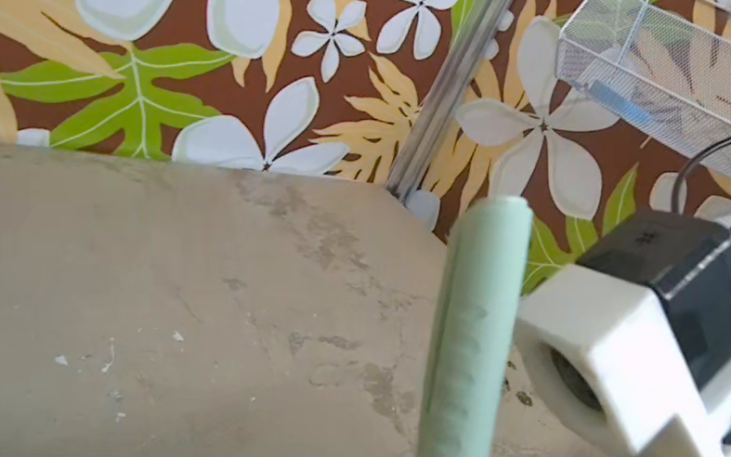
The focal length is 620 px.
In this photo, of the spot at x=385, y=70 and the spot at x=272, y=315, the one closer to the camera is the spot at x=272, y=315.
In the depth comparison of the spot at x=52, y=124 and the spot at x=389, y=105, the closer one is the spot at x=52, y=124.
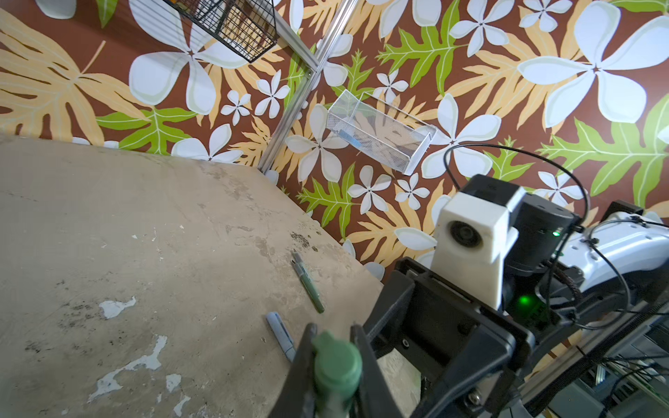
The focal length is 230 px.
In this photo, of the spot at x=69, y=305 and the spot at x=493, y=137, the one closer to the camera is the spot at x=69, y=305.
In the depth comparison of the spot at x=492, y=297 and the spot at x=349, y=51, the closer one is the spot at x=492, y=297.
